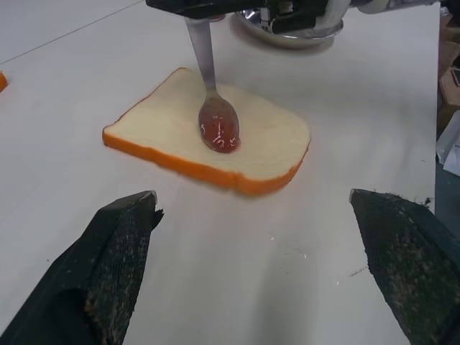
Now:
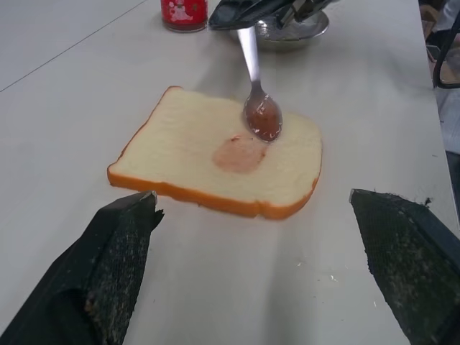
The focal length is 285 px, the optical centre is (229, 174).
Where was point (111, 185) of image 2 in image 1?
[104, 144]
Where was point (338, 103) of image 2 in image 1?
[337, 104]
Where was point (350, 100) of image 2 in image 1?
[349, 103]
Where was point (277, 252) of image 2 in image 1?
[244, 226]
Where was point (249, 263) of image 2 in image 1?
[216, 231]
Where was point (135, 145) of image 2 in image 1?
[133, 113]
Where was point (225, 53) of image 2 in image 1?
[237, 44]
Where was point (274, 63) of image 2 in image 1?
[282, 59]
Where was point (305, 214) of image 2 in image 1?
[279, 197]
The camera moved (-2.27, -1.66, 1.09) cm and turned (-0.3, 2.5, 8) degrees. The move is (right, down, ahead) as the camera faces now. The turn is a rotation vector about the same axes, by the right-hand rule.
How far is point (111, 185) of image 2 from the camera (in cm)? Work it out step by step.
In image 1: (104, 144)
Lens distortion: small
Corrected for the turn = (104, 144) rotated by (0.3, -2.5, -8) degrees = (86, 161)
Disparity in x = 86 - 111 = -25 px
Pixels from centre = 86 - 229 = -143 px
Depth = (focal length * move right - pixels from centre * move ahead) / disparity = (285 * (-2.27) - (-143) * 1.09) / (-25) = (-646.95 - (-155.87)) / (-25) = -491.08 / (-25) = 19.6 cm
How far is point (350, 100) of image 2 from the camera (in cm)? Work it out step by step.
In image 1: (349, 103)
Lens distortion: small
Corrected for the turn = (349, 103) rotated by (0.3, -2.5, -8) degrees = (324, 88)
Disparity in x = 324 - 350 = -26 px
Pixels from centre = 324 - 229 = 95 px
Depth = (focal length * move right - pixels from centre * move ahead) / disparity = (285 * (-2.27) - 95 * 1.09) / (-26) = (-646.95 - 103.55) / (-26) = -750.5 / (-26) = 28.9 cm
